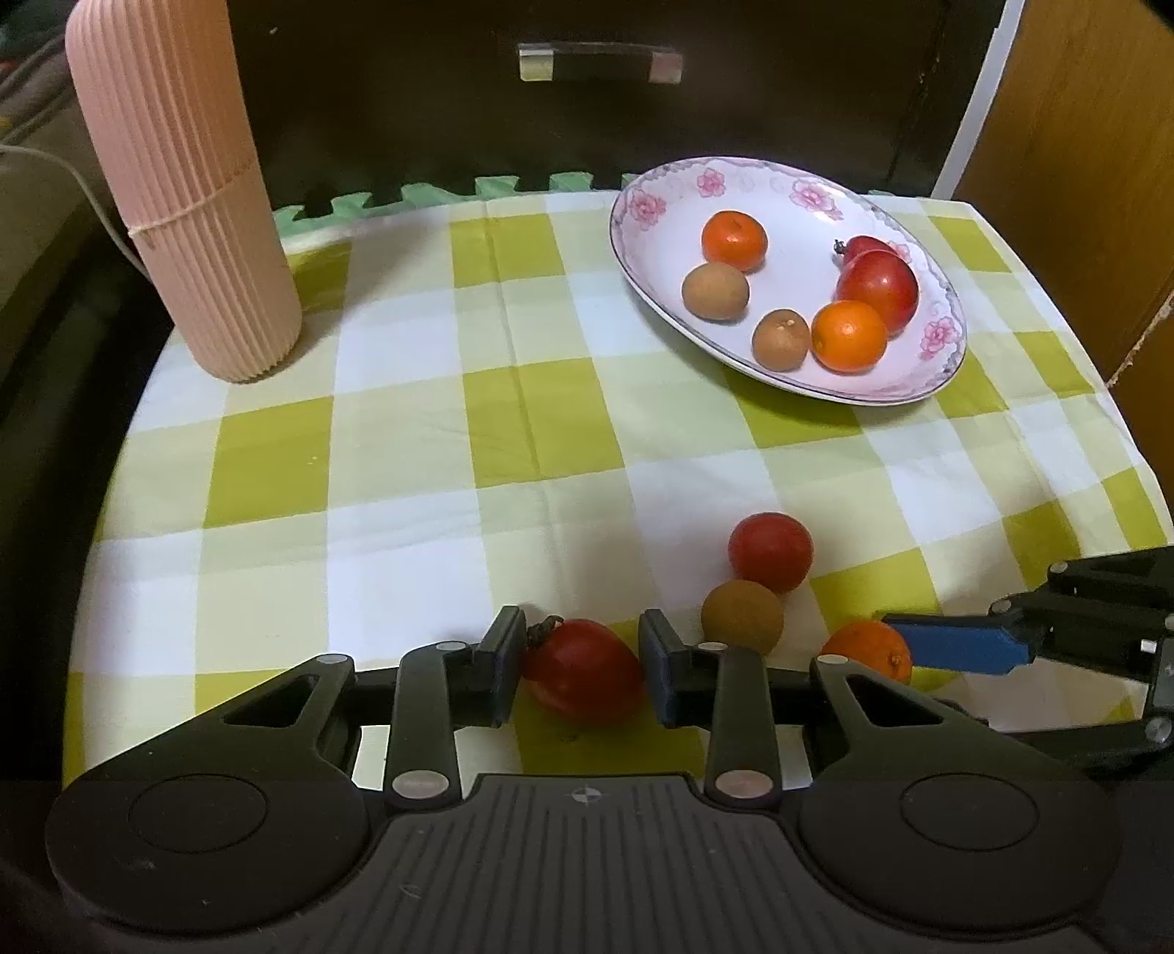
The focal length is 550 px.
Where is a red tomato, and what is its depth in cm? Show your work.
Location: (585, 672)
Edge pixels: (556, 713), (618, 636)
Size in pixels = √((618 - 556)² + (713 - 636)²) = 99 px
Real size ≈ 2.7 cm
Distance from the camera = focal length · real size / size in pixels = 550 · 2.7 / 99 = 15.0 cm
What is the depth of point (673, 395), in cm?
22.2
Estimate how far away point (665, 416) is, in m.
0.217
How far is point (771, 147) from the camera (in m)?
0.295
